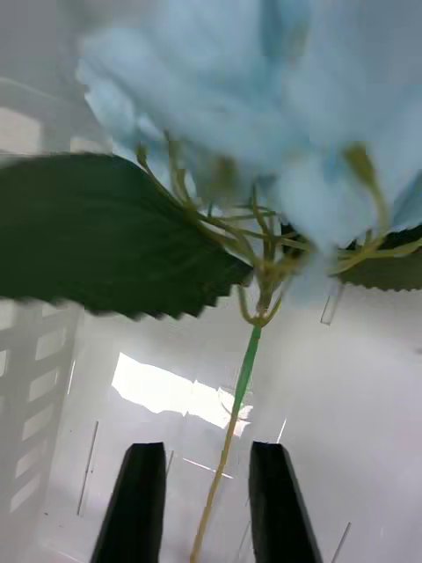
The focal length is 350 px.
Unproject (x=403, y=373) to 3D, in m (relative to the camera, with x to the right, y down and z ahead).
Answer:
(0.101, 0.047, 0.177)

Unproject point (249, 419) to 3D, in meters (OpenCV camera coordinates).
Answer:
(0.023, 0.079, 0.199)

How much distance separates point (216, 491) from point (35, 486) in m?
0.12

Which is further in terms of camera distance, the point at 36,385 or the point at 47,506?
the point at 47,506

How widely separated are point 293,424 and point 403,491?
0.07 m

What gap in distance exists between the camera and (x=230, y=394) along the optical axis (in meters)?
0.20

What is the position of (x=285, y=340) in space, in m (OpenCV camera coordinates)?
(0.041, 0.032, 0.188)

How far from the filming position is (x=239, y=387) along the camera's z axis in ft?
0.65

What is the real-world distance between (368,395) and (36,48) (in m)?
0.26

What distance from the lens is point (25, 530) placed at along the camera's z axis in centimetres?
22.0

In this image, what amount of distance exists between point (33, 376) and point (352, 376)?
6.91 inches

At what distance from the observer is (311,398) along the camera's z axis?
0.19 metres

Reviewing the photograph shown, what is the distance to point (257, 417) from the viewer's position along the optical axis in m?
0.20

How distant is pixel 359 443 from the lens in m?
0.19

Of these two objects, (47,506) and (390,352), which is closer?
(390,352)

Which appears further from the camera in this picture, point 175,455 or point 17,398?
point 175,455

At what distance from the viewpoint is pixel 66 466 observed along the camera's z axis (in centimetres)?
22.5

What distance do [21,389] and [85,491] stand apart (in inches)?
3.59

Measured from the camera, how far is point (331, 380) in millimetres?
186

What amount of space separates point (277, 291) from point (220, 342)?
44mm

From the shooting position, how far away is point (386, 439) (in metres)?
0.18
